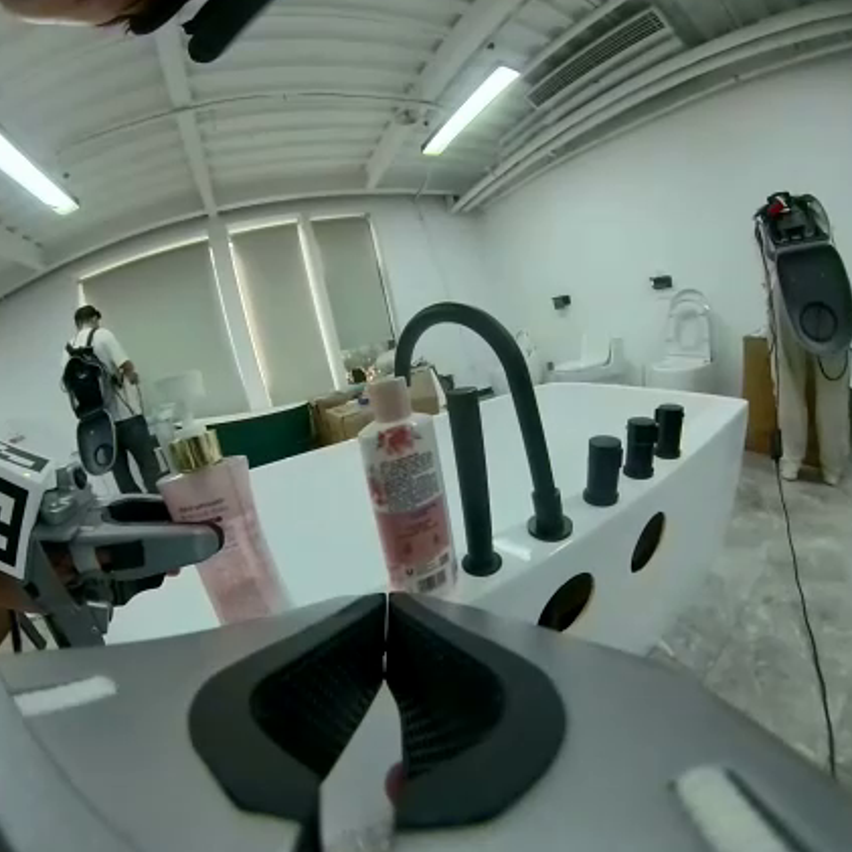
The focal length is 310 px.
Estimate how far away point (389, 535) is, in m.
0.253
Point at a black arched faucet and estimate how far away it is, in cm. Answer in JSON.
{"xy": [549, 525], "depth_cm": 31.4}
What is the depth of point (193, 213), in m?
2.198
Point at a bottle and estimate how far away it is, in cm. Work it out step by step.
Location: (401, 456)
Edge pixels: (368, 494), (442, 481)
Span in pixels = √((442 − 368)² + (494 − 481)²) = 75 px
Real span ≈ 6.1 cm
Depth = focal length × real span ÷ span in pixels = 310 × 6.1 ÷ 75 = 25.2 cm
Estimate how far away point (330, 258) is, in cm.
303.1
